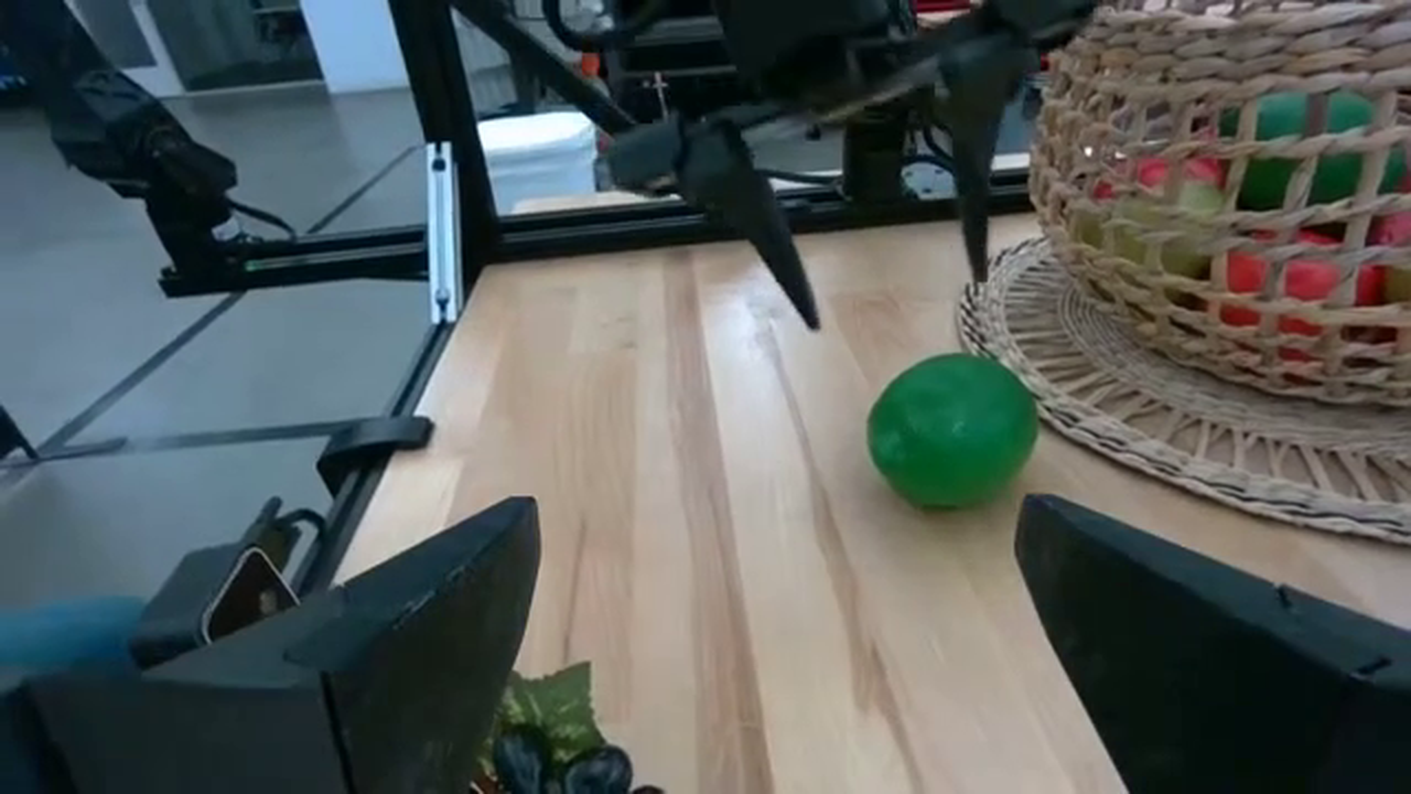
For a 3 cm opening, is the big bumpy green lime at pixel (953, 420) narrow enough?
no
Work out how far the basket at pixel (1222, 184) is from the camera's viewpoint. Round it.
31 cm
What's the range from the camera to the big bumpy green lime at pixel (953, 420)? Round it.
30 cm
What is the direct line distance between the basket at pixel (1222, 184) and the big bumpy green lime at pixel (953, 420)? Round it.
16 cm
